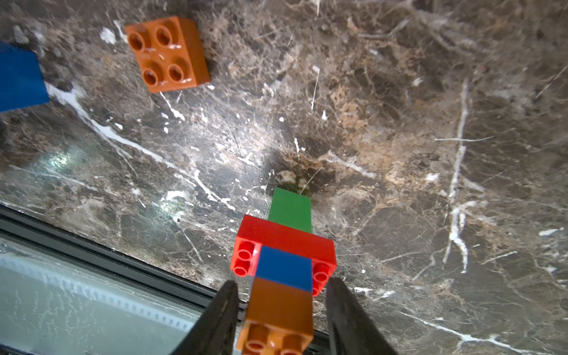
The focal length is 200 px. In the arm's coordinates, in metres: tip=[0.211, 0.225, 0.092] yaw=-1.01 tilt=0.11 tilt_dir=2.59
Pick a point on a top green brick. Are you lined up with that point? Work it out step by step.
Top green brick: at (290, 207)
Where the gripper would land: (290, 235)
Offset right in the image ≈ -0.002 m
Offset up in the image ≈ -0.003 m
Image right, in the arm's axes = (cos(yaw), sin(yaw)) = (cos(-1.01), sin(-1.01)) = (0.532, -0.847)
Image up, in the arm's axes = (-sin(yaw), cos(yaw)) = (0.847, 0.532)
Move = offset right × image right + offset up × image up = -0.002 × (0.532, -0.847) + (-0.003) × (0.847, 0.532) = (-0.004, 0.000) m
Goal = tip + move = (0.211, 0.225) + (-0.004, 0.000) = (0.207, 0.225) m
Length of the move = √((-0.004)² + 0.000²) = 0.004 m
Lined up (within 0.02 m)? 0.004 < 0.02, so yes
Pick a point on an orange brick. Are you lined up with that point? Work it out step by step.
Orange brick: at (164, 42)
Where the gripper would land: (290, 235)
Offset right in the image ≈ -0.072 m
Offset up in the image ≈ 0.097 m
Image right, in the arm's axes = (cos(yaw), sin(yaw)) = (cos(-1.01), sin(-1.01)) = (0.532, -0.847)
Image up, in the arm's axes = (-sin(yaw), cos(yaw)) = (0.847, 0.532)
Move = offset right × image right + offset up × image up = -0.072 × (0.532, -0.847) + 0.097 × (0.847, 0.532) = (0.044, 0.113) m
Goal = tip + move = (0.211, 0.225) + (0.044, 0.113) = (0.255, 0.338) m
Length of the move = √(0.044² + 0.113²) = 0.121 m
Lined up (within 0.02 m)? 0.121 ≥ 0.02, so no
